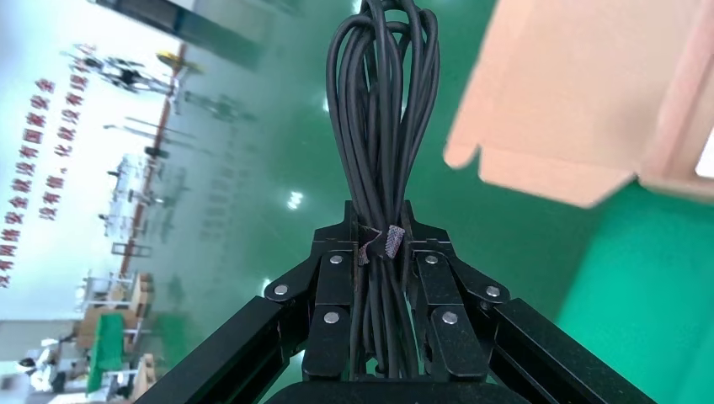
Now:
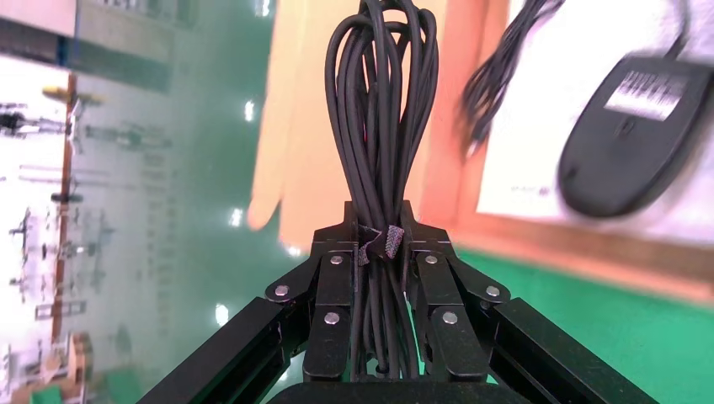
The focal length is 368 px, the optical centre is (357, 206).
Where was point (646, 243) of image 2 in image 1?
out of view
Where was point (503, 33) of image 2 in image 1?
out of view
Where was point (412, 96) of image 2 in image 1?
moved
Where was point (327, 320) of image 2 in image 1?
on the gripper
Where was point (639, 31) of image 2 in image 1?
out of view
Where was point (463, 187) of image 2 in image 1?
[684, 144]
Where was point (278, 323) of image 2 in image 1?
on the gripper
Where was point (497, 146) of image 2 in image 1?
out of view
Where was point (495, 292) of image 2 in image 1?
on the gripper
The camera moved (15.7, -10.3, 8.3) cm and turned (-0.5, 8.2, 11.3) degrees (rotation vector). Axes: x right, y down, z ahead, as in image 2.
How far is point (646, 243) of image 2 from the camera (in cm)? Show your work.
In image 1: out of view, so can't triangulate
Estimated depth ~ 22.1 cm
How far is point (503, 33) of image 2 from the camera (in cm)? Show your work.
In image 1: out of view, so can't triangulate
Estimated depth ~ 28.2 cm
